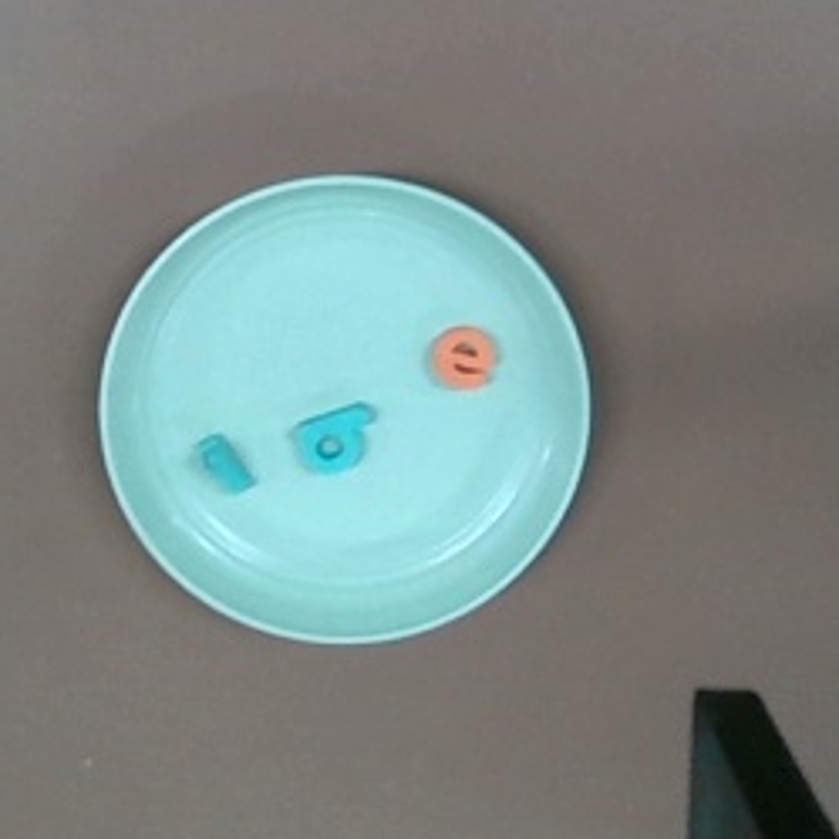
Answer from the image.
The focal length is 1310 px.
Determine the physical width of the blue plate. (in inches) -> around 7.8 inches
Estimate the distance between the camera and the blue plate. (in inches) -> around 21.5 inches
